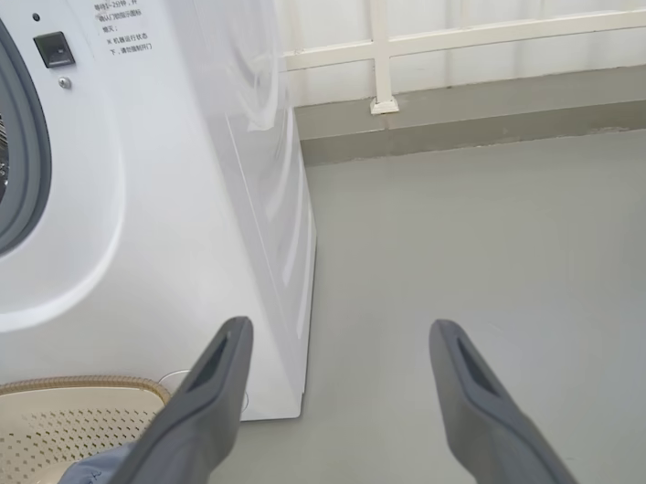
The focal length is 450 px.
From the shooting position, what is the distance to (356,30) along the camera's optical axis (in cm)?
101.5

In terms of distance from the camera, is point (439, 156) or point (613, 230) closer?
point (613, 230)

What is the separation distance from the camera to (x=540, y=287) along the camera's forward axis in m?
0.66

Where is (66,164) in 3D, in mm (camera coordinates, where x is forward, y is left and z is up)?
(366, 210, 63)

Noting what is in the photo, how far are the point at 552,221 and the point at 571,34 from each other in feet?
1.70

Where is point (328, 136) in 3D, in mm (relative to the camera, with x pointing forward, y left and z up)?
(1027, -13, 239)

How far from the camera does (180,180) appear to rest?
0.35 meters

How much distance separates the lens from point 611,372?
0.53 metres

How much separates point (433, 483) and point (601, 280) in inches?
15.83

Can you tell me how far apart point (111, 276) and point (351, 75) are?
0.88m

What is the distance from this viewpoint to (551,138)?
101.3cm

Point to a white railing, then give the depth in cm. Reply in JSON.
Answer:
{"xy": [566, 21], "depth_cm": 99.0}

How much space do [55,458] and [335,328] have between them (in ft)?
1.33

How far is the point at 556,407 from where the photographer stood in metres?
0.51

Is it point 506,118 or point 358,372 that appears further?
point 506,118

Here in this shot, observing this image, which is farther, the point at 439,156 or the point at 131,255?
the point at 439,156

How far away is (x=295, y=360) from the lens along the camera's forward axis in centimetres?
54.5

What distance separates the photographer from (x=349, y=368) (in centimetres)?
60.4
